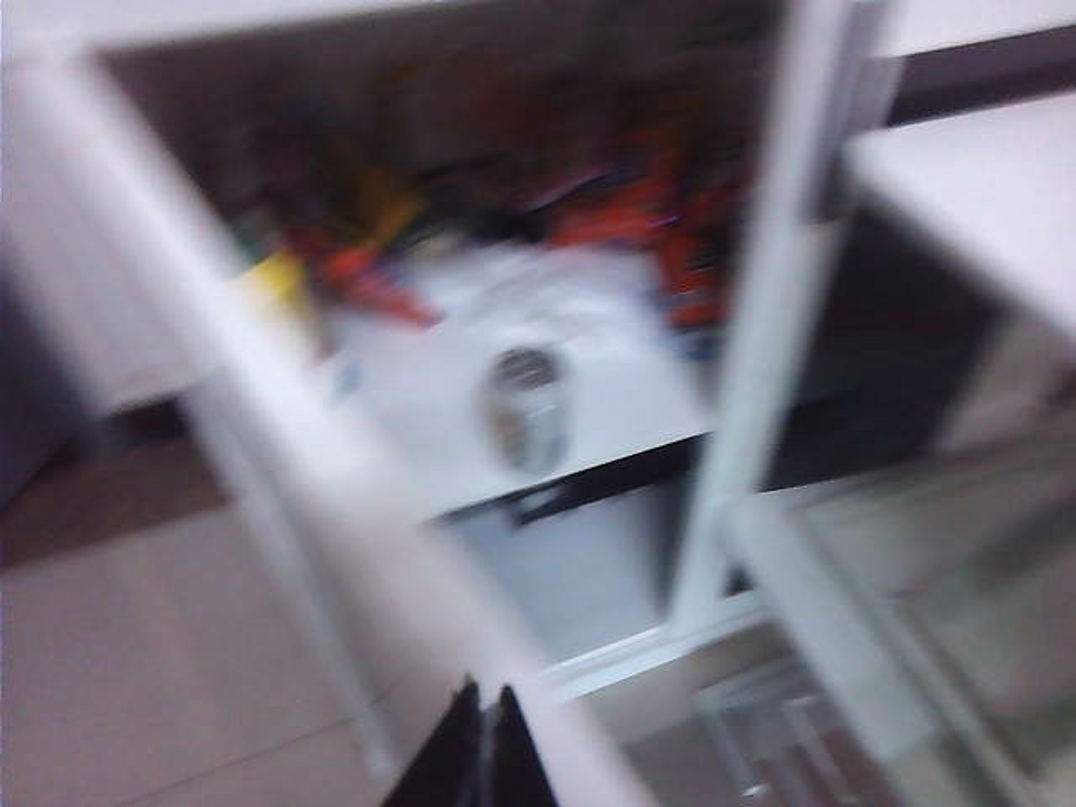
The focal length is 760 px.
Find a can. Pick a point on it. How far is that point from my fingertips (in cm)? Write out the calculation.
Where the fingertips would meet: pixel (477, 711), depth ≈ 9.5 cm
Can: pixel (528, 395), depth ≈ 61.3 cm
Ahead = object depth − fingertip depth = 61.3 − 9.5 = 51.8 cm
Right of the fingertips ≈ -0.9 cm
Down from the fingertips ≈ -4.6 cm
Distance = √(ahead² + right² + down²) = √(51.8² + (-0.9)² + (-4.6)²) = 52.0 cm
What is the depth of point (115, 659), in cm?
113.6
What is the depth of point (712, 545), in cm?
89.2
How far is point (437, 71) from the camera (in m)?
0.94
